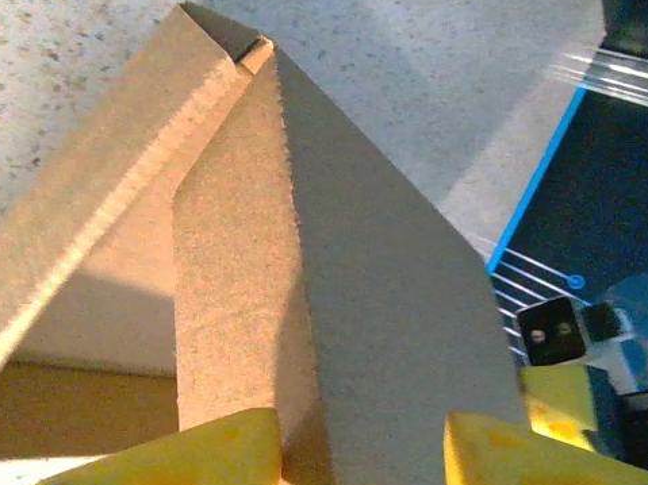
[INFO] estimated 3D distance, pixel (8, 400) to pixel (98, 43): 13.2 centimetres.
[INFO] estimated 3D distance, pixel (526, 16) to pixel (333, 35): 23.6 centimetres.
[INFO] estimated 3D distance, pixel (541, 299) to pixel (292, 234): 60.1 centimetres.
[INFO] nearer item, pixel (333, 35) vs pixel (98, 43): Pixel (98, 43).
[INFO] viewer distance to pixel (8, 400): 19.8 centimetres.
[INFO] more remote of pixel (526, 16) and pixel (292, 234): Pixel (526, 16).
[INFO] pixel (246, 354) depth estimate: 11.5 centimetres.
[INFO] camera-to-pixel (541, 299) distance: 64.4 centimetres.
